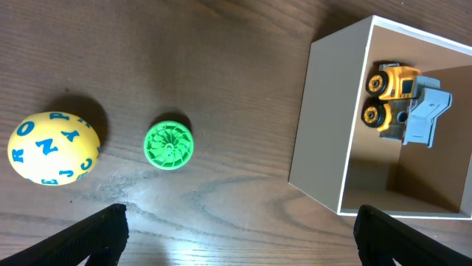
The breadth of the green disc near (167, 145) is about 2.0 in.
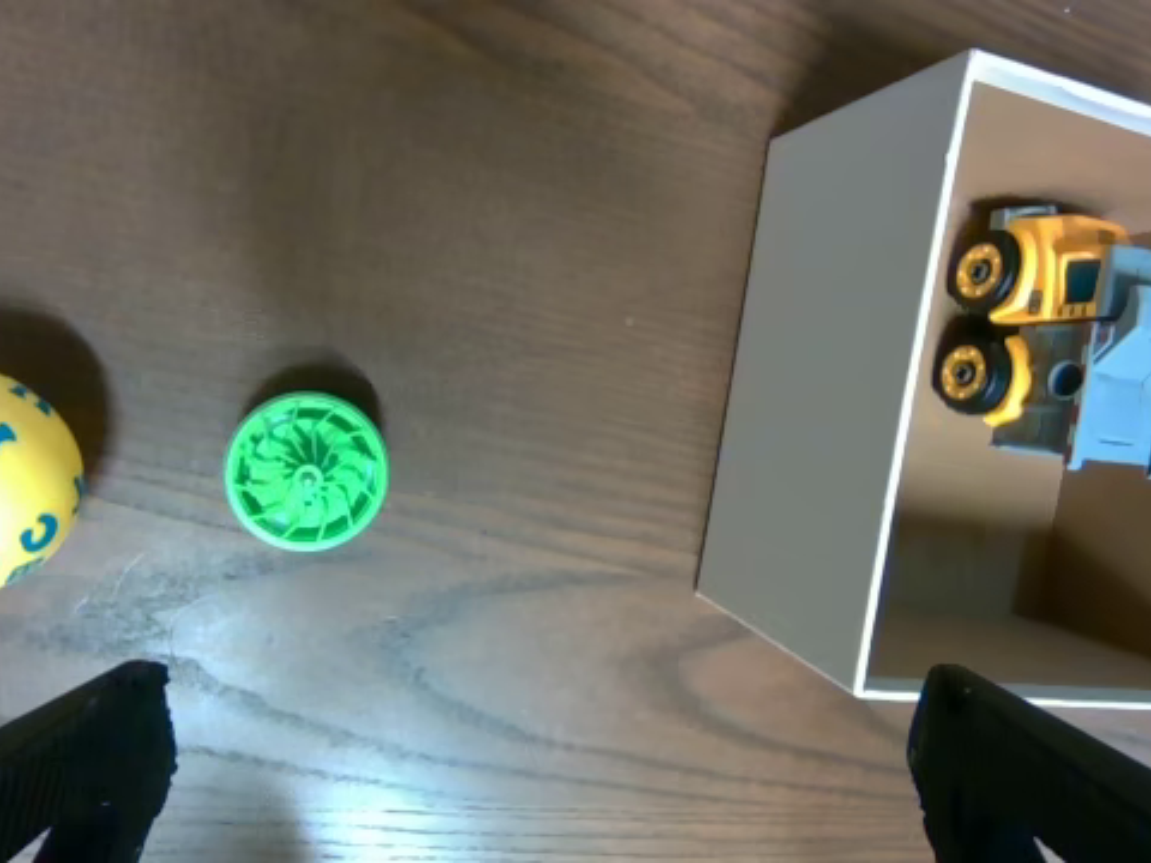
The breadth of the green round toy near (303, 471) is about 2.0 in.
